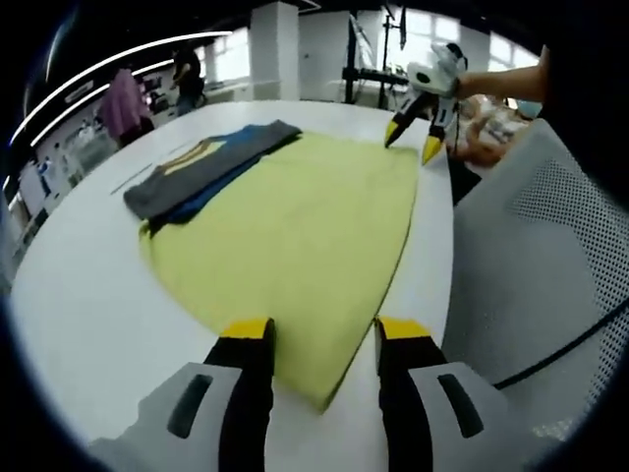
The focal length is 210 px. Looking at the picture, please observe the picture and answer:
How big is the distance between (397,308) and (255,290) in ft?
0.337

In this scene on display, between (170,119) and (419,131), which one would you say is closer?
(419,131)

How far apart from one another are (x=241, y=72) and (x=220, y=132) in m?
5.033

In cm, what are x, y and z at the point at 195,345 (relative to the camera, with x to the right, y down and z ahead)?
(-8.7, 7.8, 10.7)

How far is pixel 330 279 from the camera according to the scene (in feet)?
0.492

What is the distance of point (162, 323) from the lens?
0.371 ft

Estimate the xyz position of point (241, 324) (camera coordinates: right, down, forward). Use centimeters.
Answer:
(-4.2, 4.8, 9.4)

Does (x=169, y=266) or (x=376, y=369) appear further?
(x=169, y=266)

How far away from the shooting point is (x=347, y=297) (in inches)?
5.49

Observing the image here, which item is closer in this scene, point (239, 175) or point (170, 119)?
point (239, 175)

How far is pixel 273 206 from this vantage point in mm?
210

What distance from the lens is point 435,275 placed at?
0.153 meters

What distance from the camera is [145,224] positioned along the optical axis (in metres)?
0.180

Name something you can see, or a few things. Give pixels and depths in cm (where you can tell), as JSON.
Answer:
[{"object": "yellow-green template", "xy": [295, 236], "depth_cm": 18.0}, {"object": "white tabletop", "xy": [88, 315]}]

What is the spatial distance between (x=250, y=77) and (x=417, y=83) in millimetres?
4931

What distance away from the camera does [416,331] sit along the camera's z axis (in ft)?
0.285

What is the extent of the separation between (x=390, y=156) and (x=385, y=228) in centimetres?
17.2

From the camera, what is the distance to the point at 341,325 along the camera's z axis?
12.5cm
